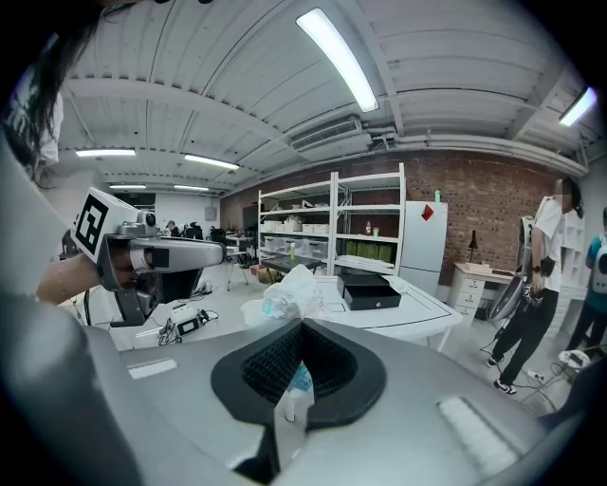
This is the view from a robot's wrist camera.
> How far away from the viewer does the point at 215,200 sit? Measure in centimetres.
about 549.3cm
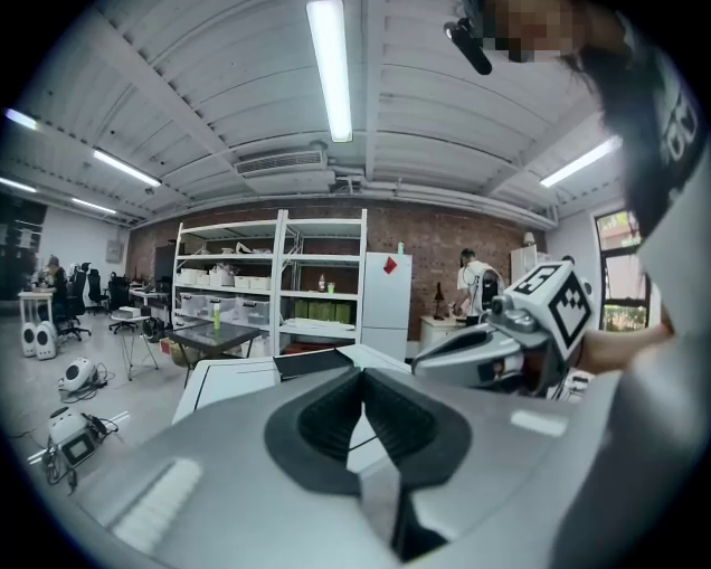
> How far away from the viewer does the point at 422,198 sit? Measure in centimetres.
about 228.4cm
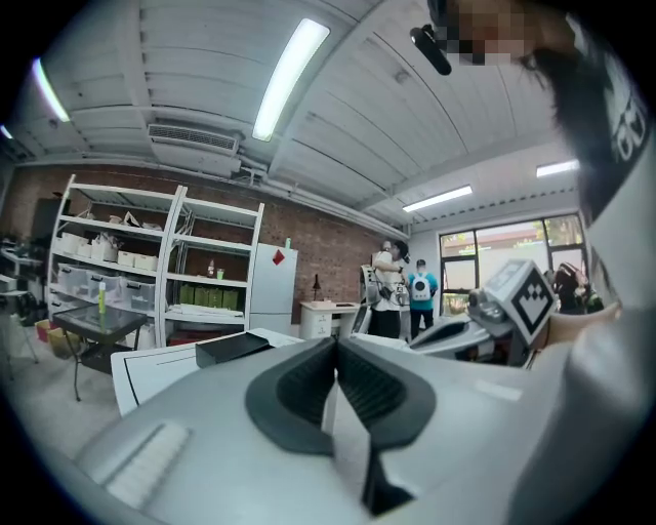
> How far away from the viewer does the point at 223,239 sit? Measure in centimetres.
about 206.9cm
